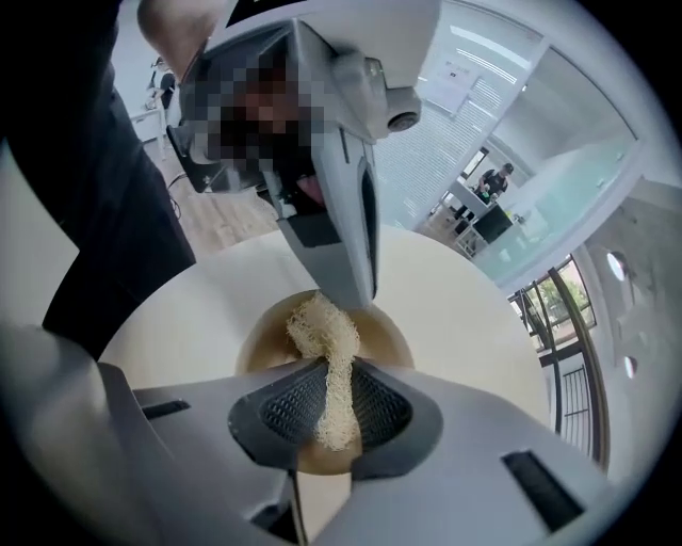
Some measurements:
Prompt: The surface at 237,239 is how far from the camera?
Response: 101.2 centimeters

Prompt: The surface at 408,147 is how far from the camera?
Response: 108.6 centimeters

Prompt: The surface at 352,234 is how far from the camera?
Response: 6.6 centimeters

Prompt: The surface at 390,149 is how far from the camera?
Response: 119.3 centimeters

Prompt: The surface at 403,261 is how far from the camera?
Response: 25.7 centimeters

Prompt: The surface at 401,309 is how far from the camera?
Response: 19.8 centimeters

